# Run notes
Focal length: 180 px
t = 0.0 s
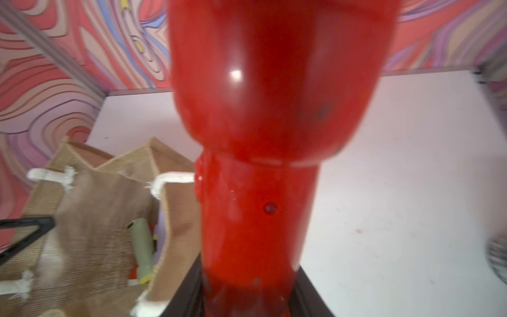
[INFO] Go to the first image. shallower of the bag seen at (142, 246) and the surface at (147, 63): bag seen at (142, 246)
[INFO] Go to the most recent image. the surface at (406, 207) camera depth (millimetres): 367
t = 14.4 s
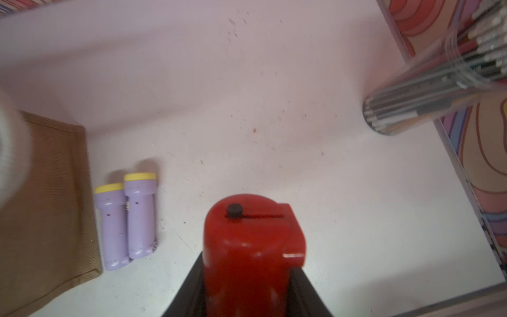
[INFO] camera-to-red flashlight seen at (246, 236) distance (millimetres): 65
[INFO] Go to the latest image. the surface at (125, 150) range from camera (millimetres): 326
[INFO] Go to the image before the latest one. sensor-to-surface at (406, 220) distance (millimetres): 358
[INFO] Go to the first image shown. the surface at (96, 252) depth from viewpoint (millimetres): 309
